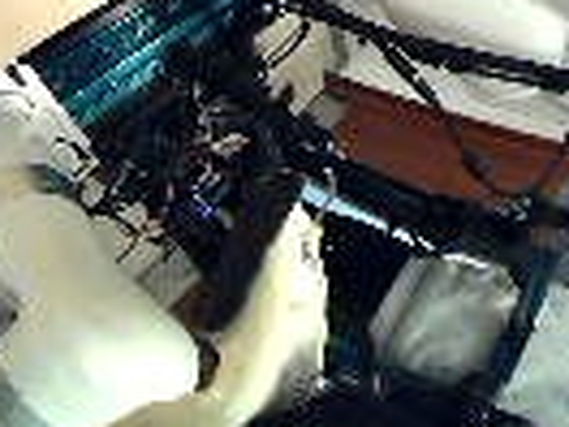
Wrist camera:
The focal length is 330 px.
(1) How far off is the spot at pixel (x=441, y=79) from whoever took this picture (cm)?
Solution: approx. 149.9 cm
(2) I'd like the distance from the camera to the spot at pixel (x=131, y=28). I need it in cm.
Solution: approx. 34.5 cm
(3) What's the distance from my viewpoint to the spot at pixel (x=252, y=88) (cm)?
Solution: approx. 35.2 cm
